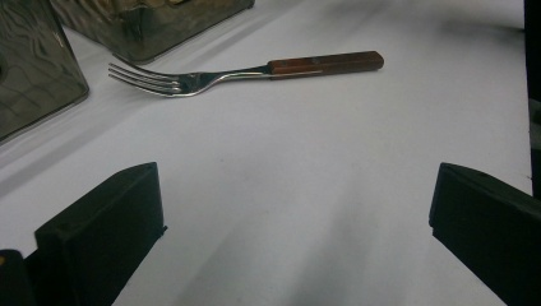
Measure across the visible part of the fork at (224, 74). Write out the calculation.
Real size: about 18.2 cm
Edge pixels: (111, 77), (356, 72)
Apparent size = sqrt((356 - 111)^2 + (77 - 72)^2) = 245 px
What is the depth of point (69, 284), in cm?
5.3
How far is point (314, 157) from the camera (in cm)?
16.2
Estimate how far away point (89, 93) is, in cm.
17.5
